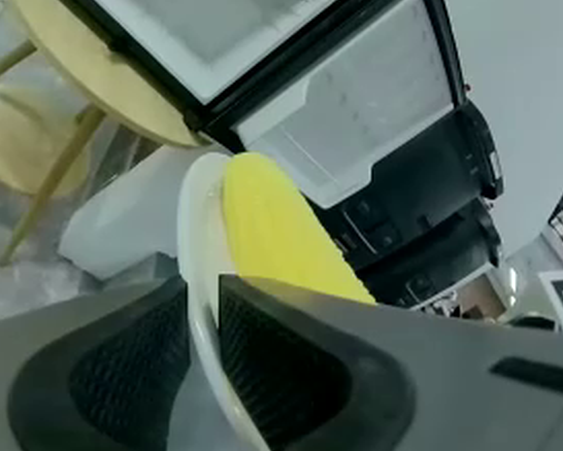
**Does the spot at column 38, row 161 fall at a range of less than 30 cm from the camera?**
no

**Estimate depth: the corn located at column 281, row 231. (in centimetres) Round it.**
About 15 cm.

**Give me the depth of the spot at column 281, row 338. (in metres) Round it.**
Roughly 0.08 m from the viewpoint.

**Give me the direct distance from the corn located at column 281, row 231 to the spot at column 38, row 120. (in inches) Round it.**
About 35 in, straight-line.

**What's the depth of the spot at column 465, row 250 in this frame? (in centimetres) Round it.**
About 174 cm.

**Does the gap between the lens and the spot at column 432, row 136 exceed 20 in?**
yes

